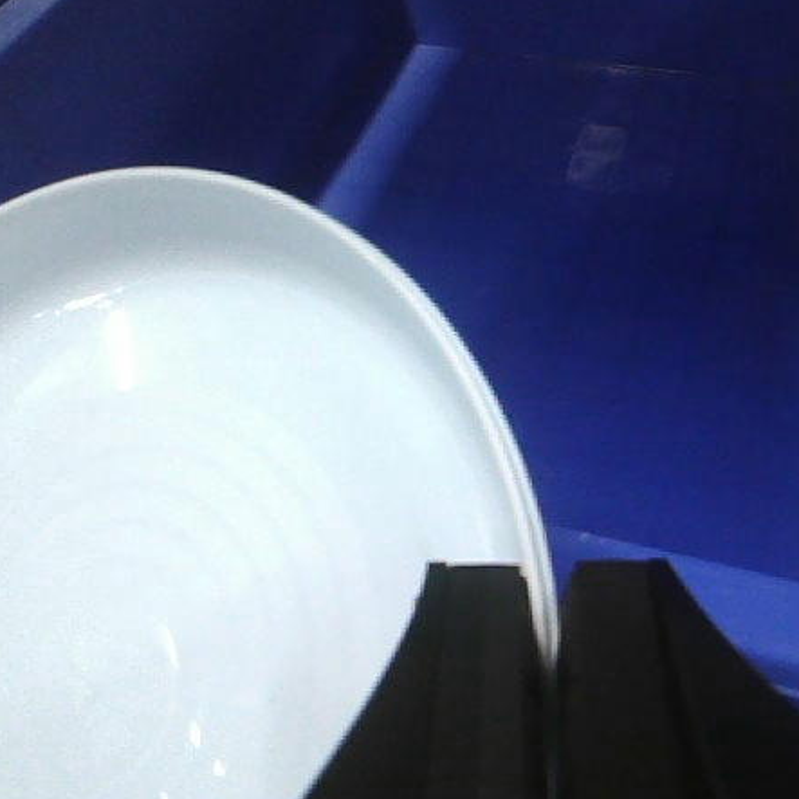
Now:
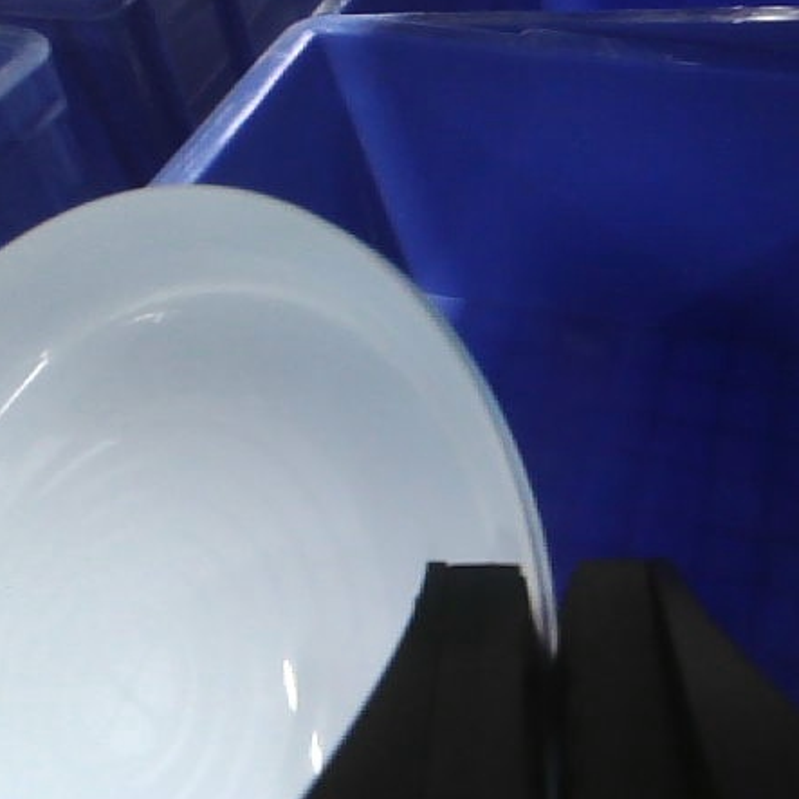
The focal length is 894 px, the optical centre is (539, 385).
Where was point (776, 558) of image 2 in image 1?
[731, 219]
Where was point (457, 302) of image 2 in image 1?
[453, 54]
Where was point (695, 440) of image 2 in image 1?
[665, 143]
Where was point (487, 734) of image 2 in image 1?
on the gripper
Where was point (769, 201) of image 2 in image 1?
out of view
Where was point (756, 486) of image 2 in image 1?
[717, 172]
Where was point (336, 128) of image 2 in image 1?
out of view
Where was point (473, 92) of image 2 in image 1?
out of view
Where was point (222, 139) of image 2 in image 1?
out of view
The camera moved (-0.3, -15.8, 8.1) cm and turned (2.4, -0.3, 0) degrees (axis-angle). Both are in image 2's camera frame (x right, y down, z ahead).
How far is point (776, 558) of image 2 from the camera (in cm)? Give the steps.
Same point in image 1: (731, 219)
Lens distortion: small
With the camera's turn undone = (731, 219) rotated by (-2.4, 0.3, 0) degrees = (735, 257)
Shift in y = 257 - 558 = -301 px
Pixels from centre = 257 - 385 = -128 px
Depth = (focal length × move down - pixels from centre × move ahead) / shift = (894 × (-15.8) - (-128) × 8.1) / (-301) = (-14125.2 - (-1036.8)) / (-301) = -13088.4 / (-301) = 43.5 cm
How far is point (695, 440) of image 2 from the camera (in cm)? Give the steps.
Same point in image 1: (665, 143)
Lens distortion: small
With the camera's turn undone = (665, 143) rotated by (-2.4, 0.3, 0) degrees = (668, 183)
Shift in y = 183 - 440 = -257 px
Pixels from centre = 183 - 385 = -202 px
Depth = (focal length × move down - pixels from centre × move ahead) / shift = (894 × (-15.8) - (-202) × 8.1) / (-257) = (-14125.2 - (-1636.2)) / (-257) = -12489 / (-257) = 48.6 cm
